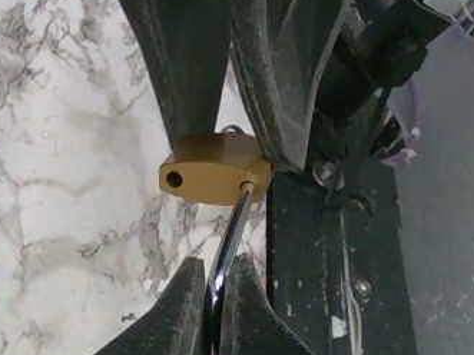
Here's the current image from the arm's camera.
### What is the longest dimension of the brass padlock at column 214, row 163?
I'd put the brass padlock at column 214, row 163 at 31 mm.

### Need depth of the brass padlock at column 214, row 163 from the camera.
That's 170 mm.

